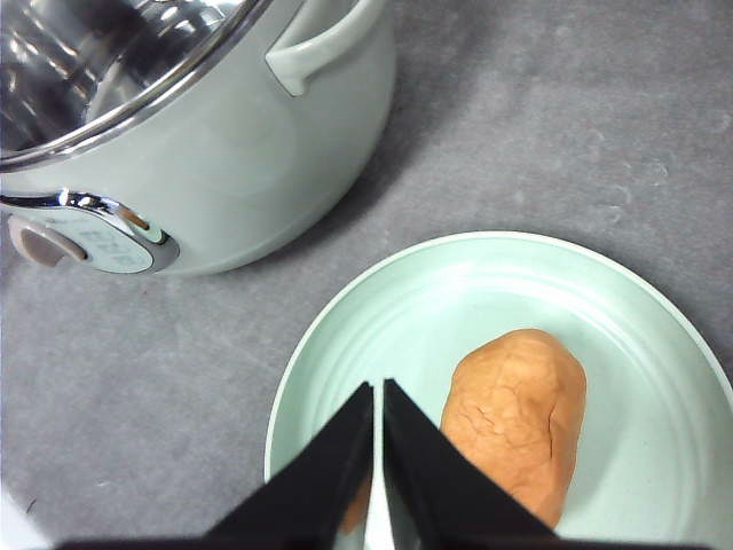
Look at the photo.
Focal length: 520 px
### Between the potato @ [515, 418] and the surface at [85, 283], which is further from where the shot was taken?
The surface at [85, 283] is further away.

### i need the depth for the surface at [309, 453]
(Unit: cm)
9.0 cm.

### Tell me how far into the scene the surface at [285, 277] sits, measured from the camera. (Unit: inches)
12.5 in, roughly.

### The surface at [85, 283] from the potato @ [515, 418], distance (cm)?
They're about 32.0 cm apart.

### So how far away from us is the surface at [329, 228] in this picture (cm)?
That's 32.1 cm.

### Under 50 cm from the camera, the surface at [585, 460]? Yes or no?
yes

